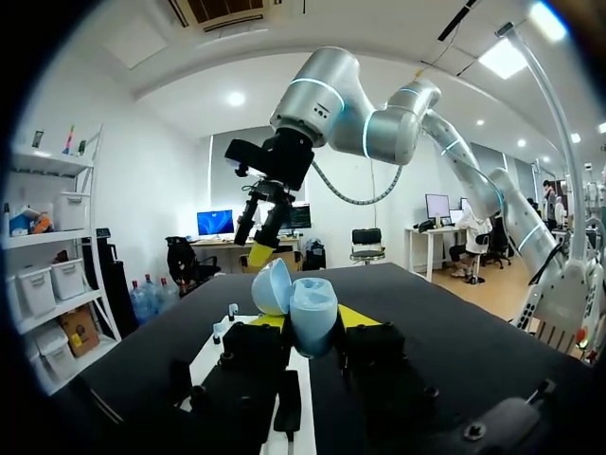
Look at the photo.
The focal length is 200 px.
Question: Less than 0.11 metres from the camera: is that where the point at (336, 109) is? (Y/N)
Answer: N

Question: How far does the camera sit from the point at (188, 153) in meters?
Answer: 2.600 metres

Question: Tell which is farther away: the point at (257, 100) or the point at (345, 253).
Answer: the point at (345, 253)

